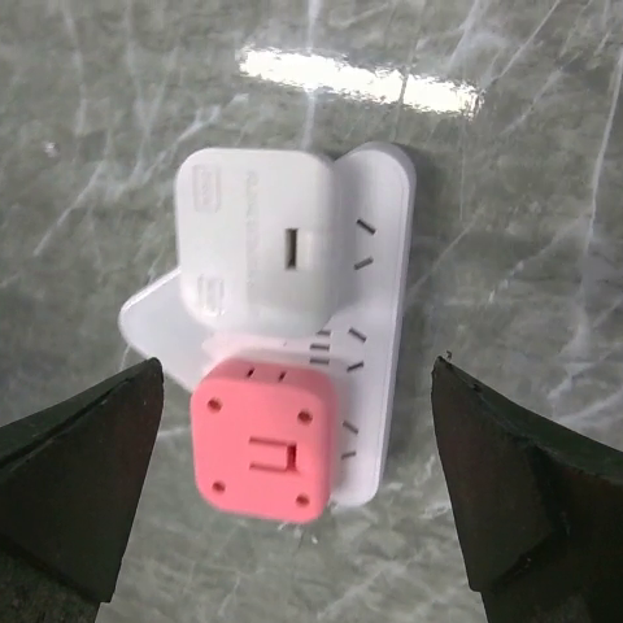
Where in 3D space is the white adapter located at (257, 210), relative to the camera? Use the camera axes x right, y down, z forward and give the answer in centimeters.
(-1.8, -3.2, 16.8)
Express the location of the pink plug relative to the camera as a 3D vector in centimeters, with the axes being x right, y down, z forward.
(-1.8, 4.1, 19.5)
